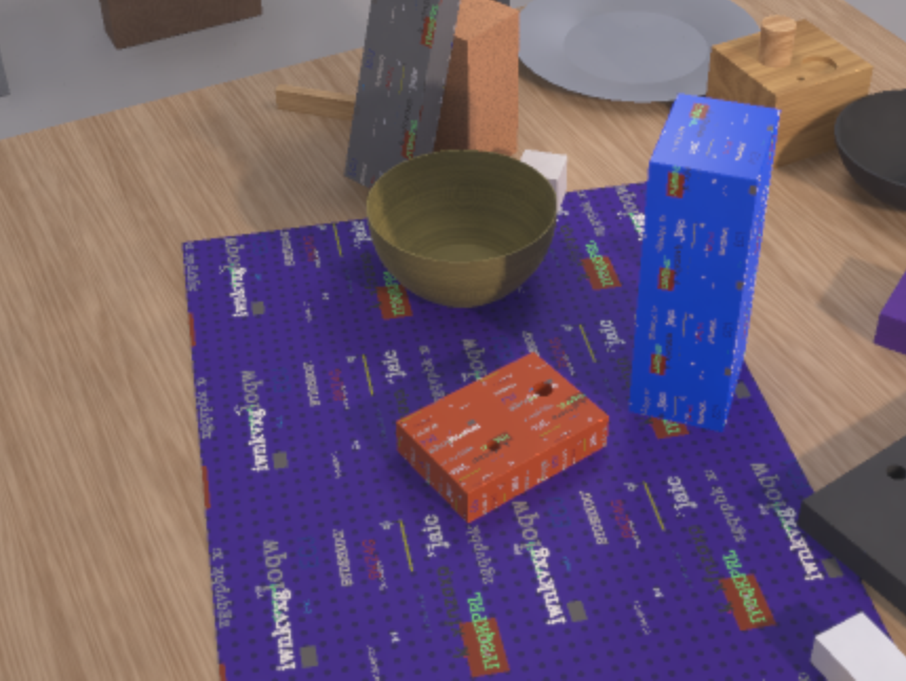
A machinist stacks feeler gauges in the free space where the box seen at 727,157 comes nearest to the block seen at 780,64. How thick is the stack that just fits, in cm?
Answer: approx. 25.1 centimeters
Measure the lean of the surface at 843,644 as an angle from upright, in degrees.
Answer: approx. 90°
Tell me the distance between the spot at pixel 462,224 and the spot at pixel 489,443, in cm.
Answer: approx. 27.1 centimeters
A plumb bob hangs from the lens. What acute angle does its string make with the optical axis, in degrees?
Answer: approx. 49°
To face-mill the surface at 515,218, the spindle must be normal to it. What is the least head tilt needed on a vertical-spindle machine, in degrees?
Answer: approx. 58°
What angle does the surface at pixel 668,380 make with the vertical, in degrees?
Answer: approx. 0°
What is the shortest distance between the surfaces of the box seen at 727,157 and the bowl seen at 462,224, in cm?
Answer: approx. 9.2 centimeters
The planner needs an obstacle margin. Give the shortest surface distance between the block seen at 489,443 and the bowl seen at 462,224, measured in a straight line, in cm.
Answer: approx. 6.5 centimeters
